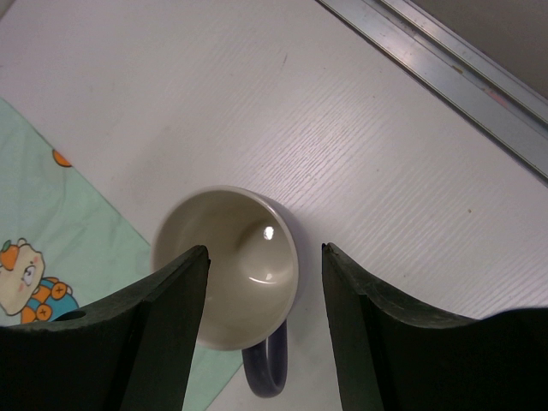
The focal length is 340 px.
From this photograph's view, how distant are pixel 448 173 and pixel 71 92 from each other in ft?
1.121

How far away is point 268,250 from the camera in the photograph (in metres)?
0.270

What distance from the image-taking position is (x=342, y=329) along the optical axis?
105 mm

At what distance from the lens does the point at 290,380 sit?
0.261 metres

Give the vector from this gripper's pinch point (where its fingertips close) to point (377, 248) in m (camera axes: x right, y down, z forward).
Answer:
(0.081, 0.011, 0.104)

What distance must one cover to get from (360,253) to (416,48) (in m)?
0.164

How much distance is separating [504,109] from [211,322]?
0.251 metres

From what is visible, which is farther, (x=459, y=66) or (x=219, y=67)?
(x=219, y=67)

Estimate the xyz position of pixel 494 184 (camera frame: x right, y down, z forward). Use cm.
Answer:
(15.6, -1.7, 23.9)

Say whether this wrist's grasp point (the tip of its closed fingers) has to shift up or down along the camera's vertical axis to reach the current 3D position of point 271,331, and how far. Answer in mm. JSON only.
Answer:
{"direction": "down", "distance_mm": 40}

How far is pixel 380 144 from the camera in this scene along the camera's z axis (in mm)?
258

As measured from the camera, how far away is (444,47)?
0.257 m

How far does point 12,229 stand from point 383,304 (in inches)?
14.65

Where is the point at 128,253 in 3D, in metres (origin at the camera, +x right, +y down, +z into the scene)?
(-0.130, 0.040, 0.296)

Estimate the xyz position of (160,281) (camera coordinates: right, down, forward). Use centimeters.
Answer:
(-3.4, 2.2, 10.0)

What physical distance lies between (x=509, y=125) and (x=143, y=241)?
0.991 feet

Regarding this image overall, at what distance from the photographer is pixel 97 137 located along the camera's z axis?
31.2cm

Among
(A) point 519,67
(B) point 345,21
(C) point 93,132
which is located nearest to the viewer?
(A) point 519,67

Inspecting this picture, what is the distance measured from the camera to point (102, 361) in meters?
0.061

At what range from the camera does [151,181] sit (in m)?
0.297

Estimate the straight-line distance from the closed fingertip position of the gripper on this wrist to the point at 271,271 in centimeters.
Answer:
12.4

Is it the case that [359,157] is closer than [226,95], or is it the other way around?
[359,157]

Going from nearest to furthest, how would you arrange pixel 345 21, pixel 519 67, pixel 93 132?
pixel 519 67 < pixel 345 21 < pixel 93 132

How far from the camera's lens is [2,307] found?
32.1 centimetres

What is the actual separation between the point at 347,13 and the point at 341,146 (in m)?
0.111

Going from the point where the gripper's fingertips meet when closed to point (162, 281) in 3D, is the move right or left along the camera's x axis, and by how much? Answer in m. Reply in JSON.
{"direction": "left", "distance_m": 0.028}
